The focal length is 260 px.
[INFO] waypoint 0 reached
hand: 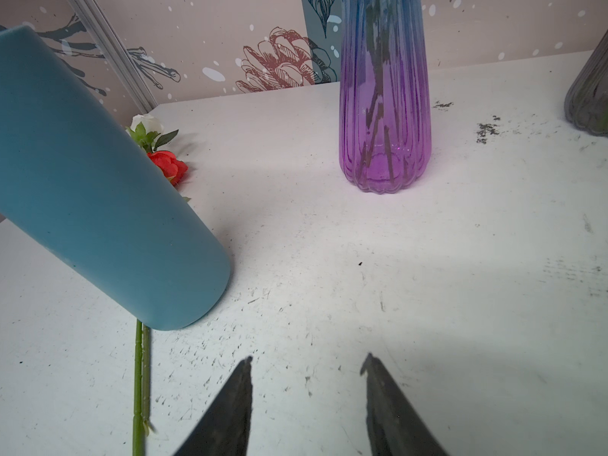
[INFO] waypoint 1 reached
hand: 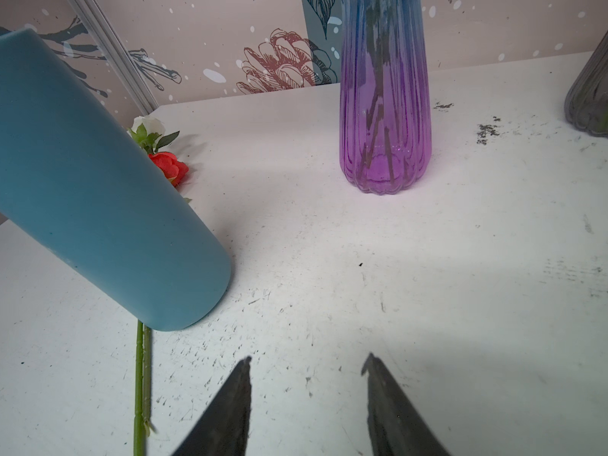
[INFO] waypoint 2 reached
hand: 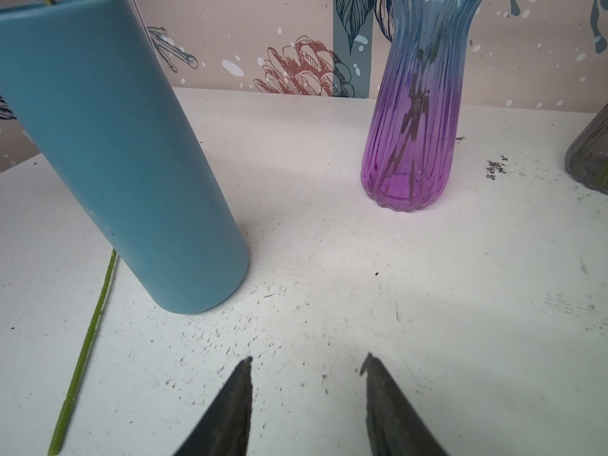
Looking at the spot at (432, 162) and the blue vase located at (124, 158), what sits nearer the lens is the blue vase located at (124, 158).
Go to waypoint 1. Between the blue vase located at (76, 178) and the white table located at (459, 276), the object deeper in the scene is the white table.
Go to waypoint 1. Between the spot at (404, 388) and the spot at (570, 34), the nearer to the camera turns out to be the spot at (404, 388).
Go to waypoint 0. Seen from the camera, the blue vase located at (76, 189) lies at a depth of 15.4 cm.
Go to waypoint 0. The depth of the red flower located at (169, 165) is 40.1 cm.
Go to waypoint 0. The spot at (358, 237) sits 27.1 cm from the camera.
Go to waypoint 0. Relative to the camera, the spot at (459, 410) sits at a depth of 16.2 cm.
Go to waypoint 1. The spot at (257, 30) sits 57.0 cm from the camera.
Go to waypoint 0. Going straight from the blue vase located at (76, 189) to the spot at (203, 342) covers 15.2 cm.
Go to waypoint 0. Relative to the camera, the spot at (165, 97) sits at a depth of 78.1 cm.
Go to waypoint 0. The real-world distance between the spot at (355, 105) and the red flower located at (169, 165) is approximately 30.2 cm.
